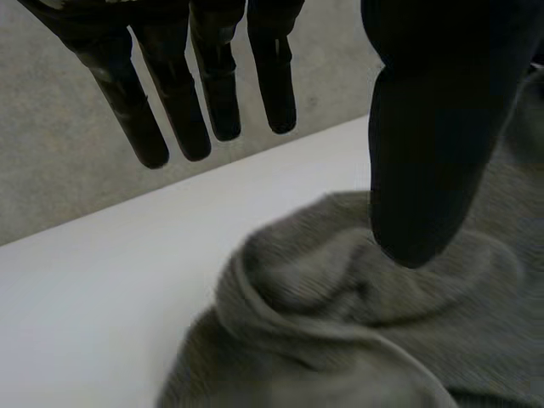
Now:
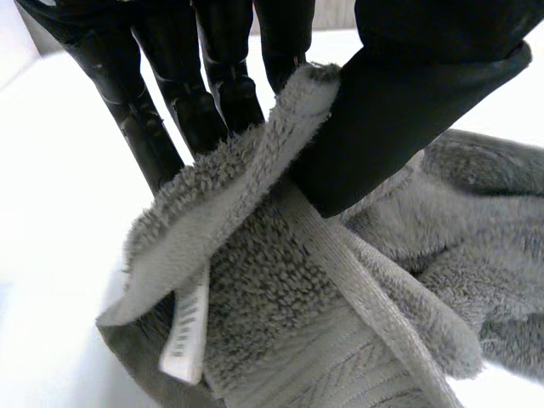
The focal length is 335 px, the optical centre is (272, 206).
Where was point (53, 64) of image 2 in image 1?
out of view
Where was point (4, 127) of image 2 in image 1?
out of view
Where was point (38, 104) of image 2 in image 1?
out of view
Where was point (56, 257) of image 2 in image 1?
out of view
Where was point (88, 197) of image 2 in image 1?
out of view
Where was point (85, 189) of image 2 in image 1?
out of view
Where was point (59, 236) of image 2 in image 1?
out of view
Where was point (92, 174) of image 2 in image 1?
out of view
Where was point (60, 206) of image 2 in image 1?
out of view
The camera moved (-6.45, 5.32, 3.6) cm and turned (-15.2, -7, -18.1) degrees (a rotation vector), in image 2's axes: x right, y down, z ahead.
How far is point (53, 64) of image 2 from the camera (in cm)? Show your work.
Same point in image 1: out of view, so can't triangulate
Estimated depth ≈ 55.4 cm
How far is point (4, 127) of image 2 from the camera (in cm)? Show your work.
Same point in image 1: out of view, so can't triangulate
Estimated depth ≈ 40.1 cm
